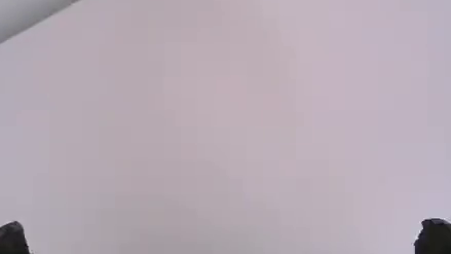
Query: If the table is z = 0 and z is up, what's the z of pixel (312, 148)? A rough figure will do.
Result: It's 0 centimetres up.
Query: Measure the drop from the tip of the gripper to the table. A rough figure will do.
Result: The drop is 18 centimetres.
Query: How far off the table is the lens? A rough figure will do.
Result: The camera is at 28 centimetres.
